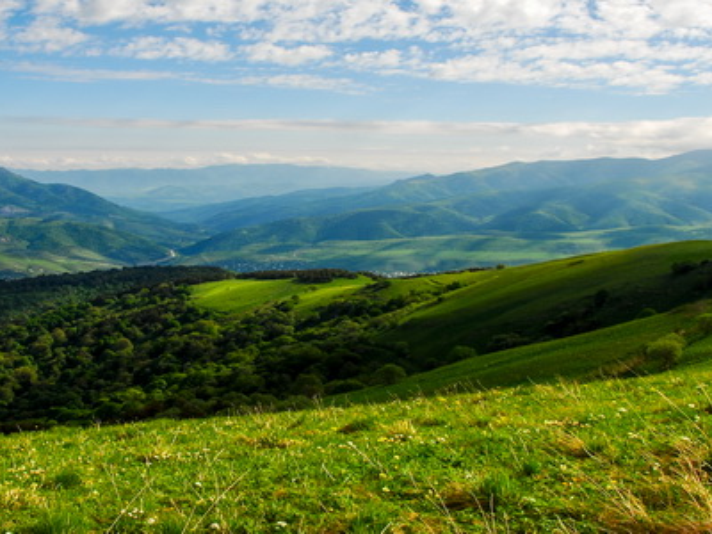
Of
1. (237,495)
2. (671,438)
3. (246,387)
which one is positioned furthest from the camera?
(246,387)

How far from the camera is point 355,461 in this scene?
12.0 m

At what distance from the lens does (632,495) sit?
27.9ft

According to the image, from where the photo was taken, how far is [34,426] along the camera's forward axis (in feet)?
131

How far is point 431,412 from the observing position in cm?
1970

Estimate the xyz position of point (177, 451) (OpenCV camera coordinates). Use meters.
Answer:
(-4.27, 4.37, 14.63)

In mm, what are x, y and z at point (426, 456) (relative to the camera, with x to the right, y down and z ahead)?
(1228, 3547, 12314)

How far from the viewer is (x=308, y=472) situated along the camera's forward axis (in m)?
11.3

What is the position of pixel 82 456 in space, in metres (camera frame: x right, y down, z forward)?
(-6.95, 4.83, 15.29)

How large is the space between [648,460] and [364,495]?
441 cm

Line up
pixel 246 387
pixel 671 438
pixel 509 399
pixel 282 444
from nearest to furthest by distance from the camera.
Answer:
pixel 671 438, pixel 282 444, pixel 509 399, pixel 246 387

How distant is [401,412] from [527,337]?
51.5m

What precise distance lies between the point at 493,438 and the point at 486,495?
430cm

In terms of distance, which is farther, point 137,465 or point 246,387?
point 246,387

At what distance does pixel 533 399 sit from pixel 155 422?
14489mm

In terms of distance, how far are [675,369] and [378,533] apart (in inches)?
1075

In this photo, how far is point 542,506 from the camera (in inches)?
347

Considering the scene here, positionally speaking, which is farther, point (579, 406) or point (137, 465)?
point (579, 406)

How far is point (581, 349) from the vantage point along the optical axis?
44.2 meters

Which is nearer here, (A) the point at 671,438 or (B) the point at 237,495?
(B) the point at 237,495

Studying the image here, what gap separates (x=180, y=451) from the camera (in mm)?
14575

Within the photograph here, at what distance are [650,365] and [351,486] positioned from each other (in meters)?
27.1

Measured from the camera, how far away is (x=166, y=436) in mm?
18288
